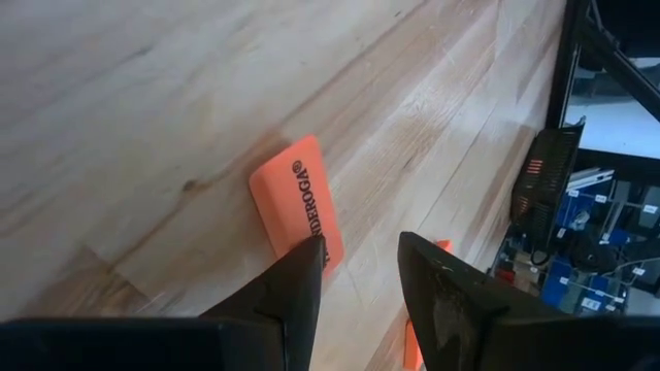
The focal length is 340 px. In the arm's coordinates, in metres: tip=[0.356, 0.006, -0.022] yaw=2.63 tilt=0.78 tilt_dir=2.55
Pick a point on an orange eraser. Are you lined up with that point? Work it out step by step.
Orange eraser: pixel (285, 186)
Going straight down, the gripper lands at: (336, 233)
Error right in the image ~ -0.022 m
Error up in the image ~ 0.024 m
Image right, in the arm's axes = (cos(yaw), sin(yaw)) = (cos(2.63), sin(2.63)) = (-0.872, 0.490)
Image up, in the arm's axes = (-sin(yaw), cos(yaw)) = (-0.490, -0.872)
Move = error right * image right + error up * image up = -0.022 * (-0.872, 0.490) + 0.024 * (-0.490, -0.872) = (0.007, -0.032) m
Goal = tip + move = (0.356, 0.006) + (0.007, -0.032) = (0.363, -0.026) m
Length of the move = sqrt(0.007**2 + (-0.032)**2) = 0.033 m
Lined up (within 0.02 m)? 0.033 >= 0.02, so no
